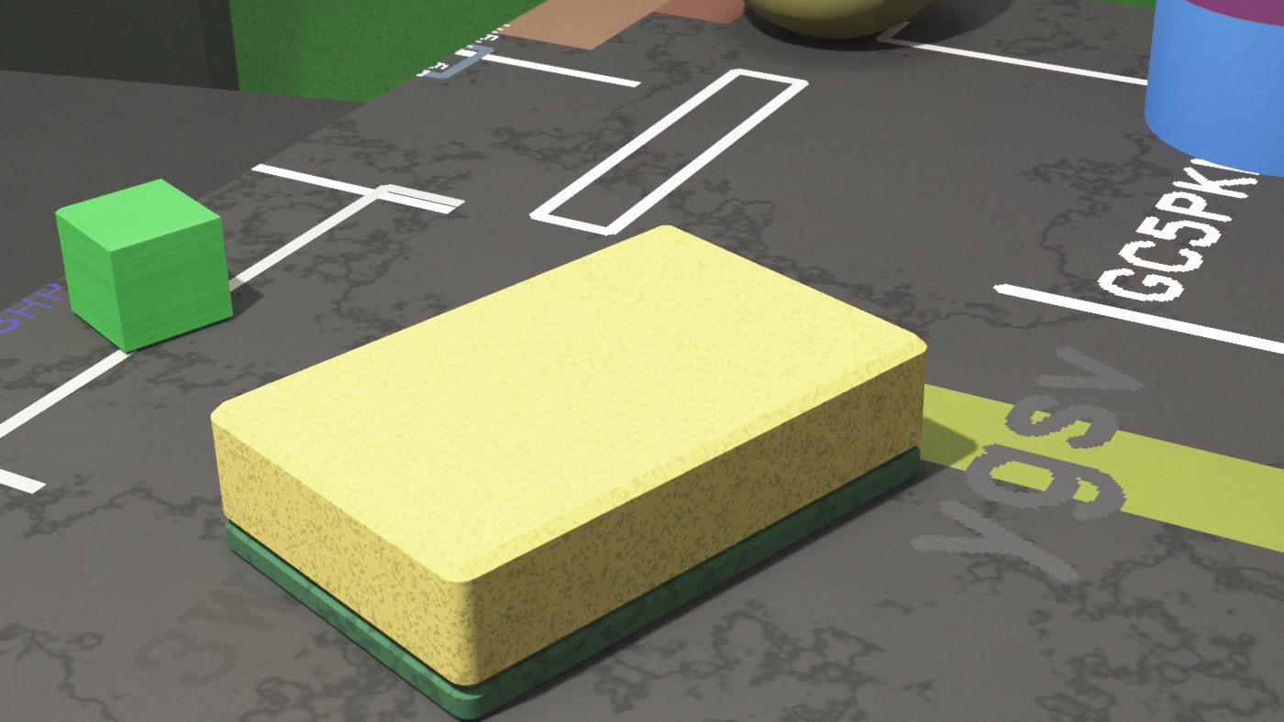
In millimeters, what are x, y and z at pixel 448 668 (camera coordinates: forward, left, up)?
(330, 31, -50)

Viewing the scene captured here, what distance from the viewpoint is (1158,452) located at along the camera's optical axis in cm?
40.5

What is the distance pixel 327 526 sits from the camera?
345mm

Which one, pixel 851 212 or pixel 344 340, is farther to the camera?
pixel 851 212

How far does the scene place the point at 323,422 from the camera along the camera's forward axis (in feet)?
1.181

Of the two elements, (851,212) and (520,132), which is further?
(520,132)

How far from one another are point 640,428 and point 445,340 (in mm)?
50

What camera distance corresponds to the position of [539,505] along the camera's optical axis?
0.335 m

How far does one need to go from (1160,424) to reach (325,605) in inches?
6.85

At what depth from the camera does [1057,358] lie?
439 mm

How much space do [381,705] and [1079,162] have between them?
27.3 cm

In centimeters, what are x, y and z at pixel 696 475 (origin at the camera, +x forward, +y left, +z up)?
(35.0, -0.9, -2.0)

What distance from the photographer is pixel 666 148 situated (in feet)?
1.787

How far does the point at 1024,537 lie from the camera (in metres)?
0.379

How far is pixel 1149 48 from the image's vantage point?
0.607 m

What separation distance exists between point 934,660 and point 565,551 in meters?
0.067

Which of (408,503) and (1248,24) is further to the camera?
(1248,24)
